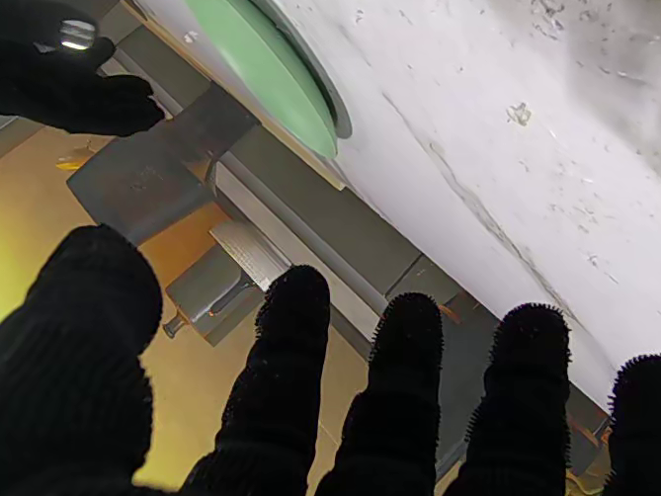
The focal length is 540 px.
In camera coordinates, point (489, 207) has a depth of 31.1 centimetres.
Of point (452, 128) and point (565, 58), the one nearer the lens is point (565, 58).
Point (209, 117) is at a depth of 75.5 centimetres.
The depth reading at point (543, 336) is 12.4 centimetres.
